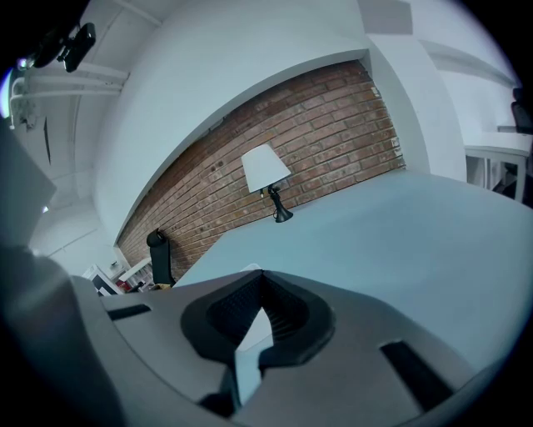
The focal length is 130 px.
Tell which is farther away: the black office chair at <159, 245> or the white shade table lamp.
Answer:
the black office chair
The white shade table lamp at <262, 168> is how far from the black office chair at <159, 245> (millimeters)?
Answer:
1349 mm
